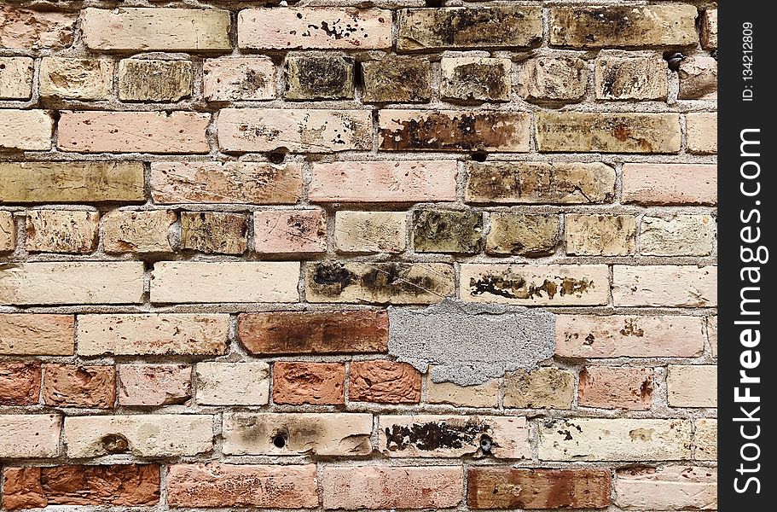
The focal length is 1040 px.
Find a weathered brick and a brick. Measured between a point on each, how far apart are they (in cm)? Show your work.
Weathered brick: pixel (293, 129), depth ≈ 150.0 cm
Brick: pixel (314, 27), depth ≈ 150.3 cm
Gap across the image ≈ 15.0 cm
Depth gap = 150.3 − 150.0 = 0.3 cm
Total distance = √(gap across the image² + depth gap²) = √(15.0² + 0.3²) = 15.0 cm
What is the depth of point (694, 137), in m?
1.505
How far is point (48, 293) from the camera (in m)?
1.488
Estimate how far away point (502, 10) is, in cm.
150.5
